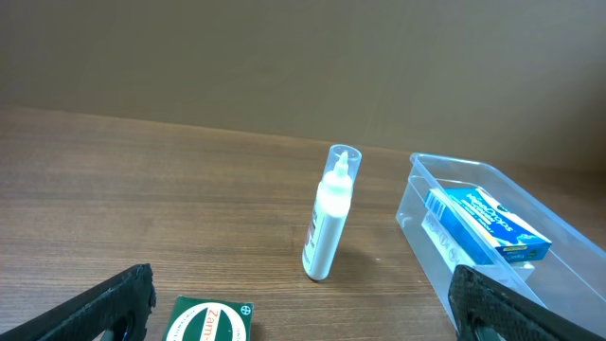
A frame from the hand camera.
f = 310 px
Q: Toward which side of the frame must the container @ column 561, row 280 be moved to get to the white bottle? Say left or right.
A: Left
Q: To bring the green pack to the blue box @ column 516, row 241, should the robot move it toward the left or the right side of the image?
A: Right
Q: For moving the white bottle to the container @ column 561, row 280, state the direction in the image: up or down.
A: Down
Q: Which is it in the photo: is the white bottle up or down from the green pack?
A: Up
